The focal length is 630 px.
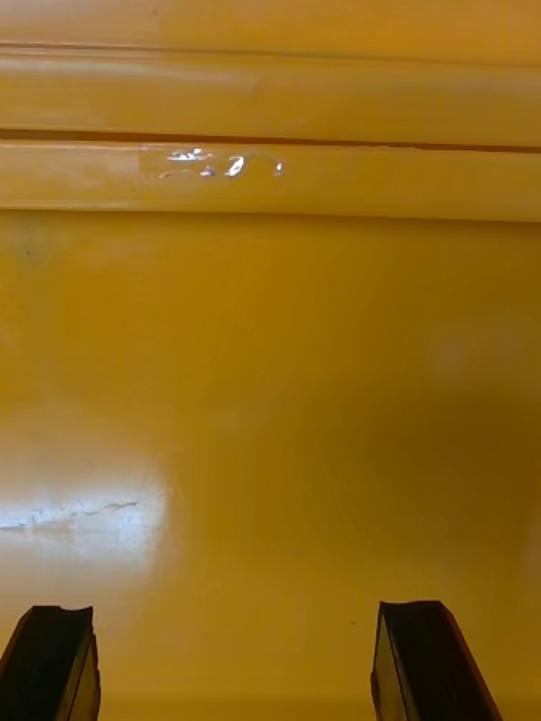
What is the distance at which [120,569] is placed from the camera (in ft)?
0.845

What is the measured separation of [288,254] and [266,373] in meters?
0.044

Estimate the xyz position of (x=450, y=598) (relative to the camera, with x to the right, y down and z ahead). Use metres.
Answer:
(0.075, 0.099, 0.270)

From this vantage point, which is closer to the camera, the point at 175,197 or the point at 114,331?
the point at 175,197

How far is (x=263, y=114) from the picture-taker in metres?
0.130

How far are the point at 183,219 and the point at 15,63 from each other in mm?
83

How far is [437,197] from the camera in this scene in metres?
0.139

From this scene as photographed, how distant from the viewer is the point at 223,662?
11.00 inches

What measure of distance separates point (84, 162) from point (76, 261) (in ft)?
0.257

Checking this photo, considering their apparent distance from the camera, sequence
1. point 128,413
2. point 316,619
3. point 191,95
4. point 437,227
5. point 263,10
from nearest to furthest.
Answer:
point 191,95
point 263,10
point 437,227
point 128,413
point 316,619

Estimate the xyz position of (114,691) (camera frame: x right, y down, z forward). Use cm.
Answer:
(-7.0, 14.8, 28.5)

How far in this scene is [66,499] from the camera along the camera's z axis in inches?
9.58

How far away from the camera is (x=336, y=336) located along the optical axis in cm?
22.1

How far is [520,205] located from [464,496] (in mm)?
141

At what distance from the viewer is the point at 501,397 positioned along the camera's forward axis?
0.764ft

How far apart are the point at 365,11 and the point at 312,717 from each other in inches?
11.40

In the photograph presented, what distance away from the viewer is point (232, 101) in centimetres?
12.9

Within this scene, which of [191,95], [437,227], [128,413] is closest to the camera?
[191,95]

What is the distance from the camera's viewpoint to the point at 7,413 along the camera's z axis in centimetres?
22.8

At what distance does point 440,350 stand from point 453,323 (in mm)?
11

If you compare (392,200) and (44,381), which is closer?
(392,200)

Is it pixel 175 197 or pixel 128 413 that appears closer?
pixel 175 197

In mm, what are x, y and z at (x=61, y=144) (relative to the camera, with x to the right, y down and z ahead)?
(-45, -46, 131)
